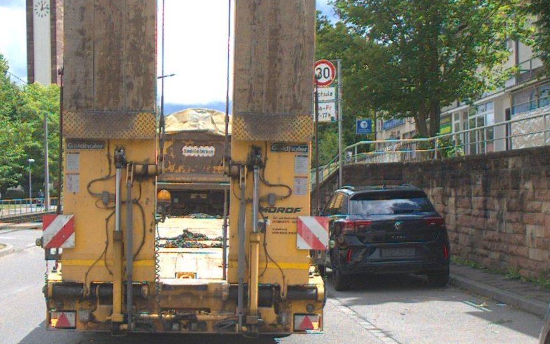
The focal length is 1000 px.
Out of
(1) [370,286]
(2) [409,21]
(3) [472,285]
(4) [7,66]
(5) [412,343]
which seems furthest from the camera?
(4) [7,66]

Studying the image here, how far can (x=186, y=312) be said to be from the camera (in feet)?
29.7

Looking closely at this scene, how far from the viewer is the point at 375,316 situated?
12502 mm

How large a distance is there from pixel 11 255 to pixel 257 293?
15642mm

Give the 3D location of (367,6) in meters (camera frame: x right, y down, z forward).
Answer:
(2.35, -4.04, 25.97)

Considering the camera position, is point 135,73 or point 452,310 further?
point 452,310

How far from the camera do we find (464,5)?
27.4 metres

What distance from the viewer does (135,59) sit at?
8804mm

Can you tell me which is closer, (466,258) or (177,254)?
(177,254)

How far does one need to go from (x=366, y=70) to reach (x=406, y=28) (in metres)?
1.54

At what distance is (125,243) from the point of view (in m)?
8.77

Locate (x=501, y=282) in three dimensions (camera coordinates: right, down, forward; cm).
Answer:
(327, 153, 1469)

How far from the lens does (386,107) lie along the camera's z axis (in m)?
26.2

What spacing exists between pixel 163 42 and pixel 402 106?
17.9 metres

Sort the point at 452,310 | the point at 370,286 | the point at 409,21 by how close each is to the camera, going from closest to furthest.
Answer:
the point at 452,310 → the point at 370,286 → the point at 409,21

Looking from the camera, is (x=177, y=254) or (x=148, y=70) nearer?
(x=148, y=70)

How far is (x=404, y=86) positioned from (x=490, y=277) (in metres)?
10.7

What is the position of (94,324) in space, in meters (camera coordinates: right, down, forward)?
(-1.65, 1.33, 9.03)

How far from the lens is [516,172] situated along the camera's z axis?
1532 cm

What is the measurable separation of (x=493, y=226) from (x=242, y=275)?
851 cm

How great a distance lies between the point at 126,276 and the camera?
8824 millimetres

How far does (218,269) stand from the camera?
9.52m

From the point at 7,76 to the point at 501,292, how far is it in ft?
198
